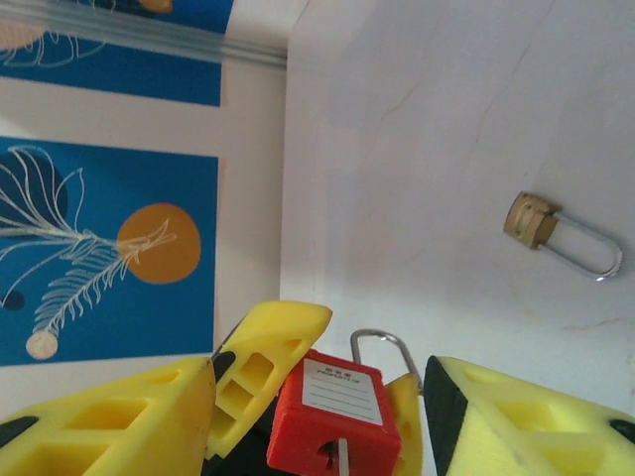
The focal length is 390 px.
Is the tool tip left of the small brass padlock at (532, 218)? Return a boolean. true
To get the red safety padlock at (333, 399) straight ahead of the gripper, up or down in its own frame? down
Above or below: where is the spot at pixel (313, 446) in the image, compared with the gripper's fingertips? below
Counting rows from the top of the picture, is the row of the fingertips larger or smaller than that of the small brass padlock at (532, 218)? larger
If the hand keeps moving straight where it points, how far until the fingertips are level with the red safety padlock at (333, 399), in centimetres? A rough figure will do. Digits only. 2
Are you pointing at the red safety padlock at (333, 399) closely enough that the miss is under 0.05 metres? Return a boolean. true
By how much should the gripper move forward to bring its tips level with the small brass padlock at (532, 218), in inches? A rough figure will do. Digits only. 6
